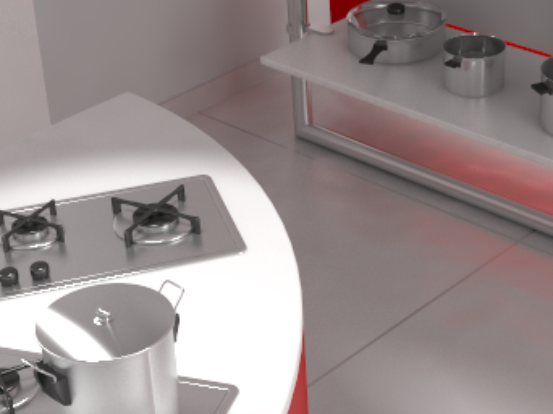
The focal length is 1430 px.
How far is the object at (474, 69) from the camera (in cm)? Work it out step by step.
Edge pixels: (474, 33), (474, 97)
True span ≈ 18.3 cm
Span in pixels = 97 − 33 = 64 px
Depth = focal length × true span / span in pixels = 1430 × 18.3 / 64 = 408.9 cm
